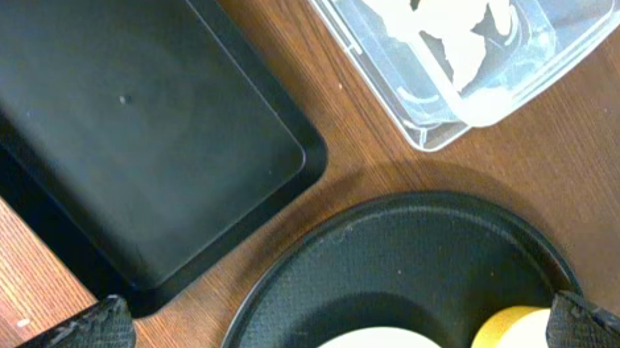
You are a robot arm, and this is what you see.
**Question:** Need the farther of the spot at <524, 7> and the flat black tray at <119, 125> from the camera.
**Answer:** The spot at <524, 7>.

**Question:** Range to the spot at <611, 212>, in cm?
**Answer:** Approximately 42.1 centimeters.

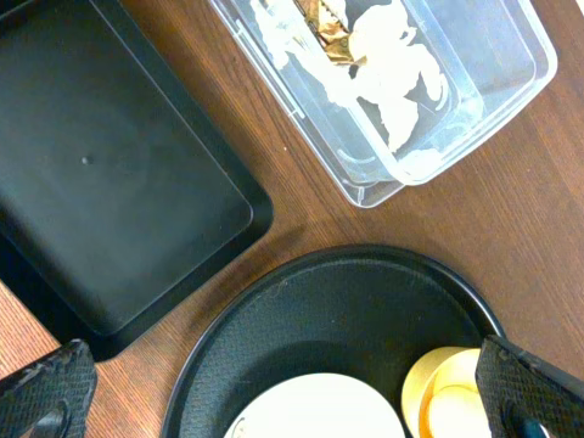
**Question:** Need the farther of the spot at <32, 281> and the spot at <268, 411> from the camera.
**Answer:** The spot at <268, 411>.

**Question:** Range to the spot at <288, 168>, in cm?
**Answer:** Approximately 36.9 centimeters.

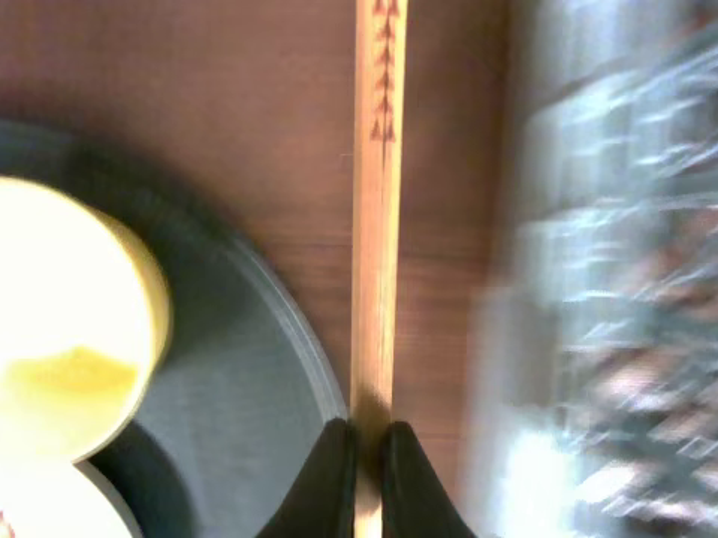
**Question:** Range to the spot at <714, 175>, in cm?
**Answer:** Approximately 21.5 centimeters.

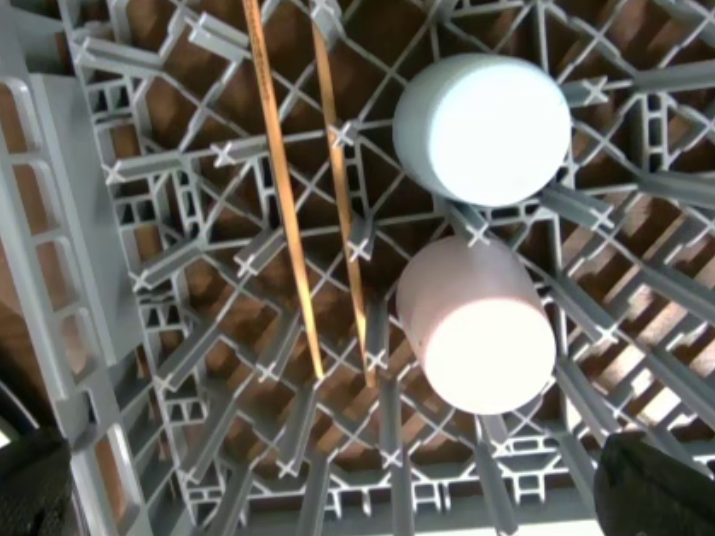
**Question:** Range to the spot at <219, 408>, in cm?
**Answer:** Approximately 36.1 centimeters.

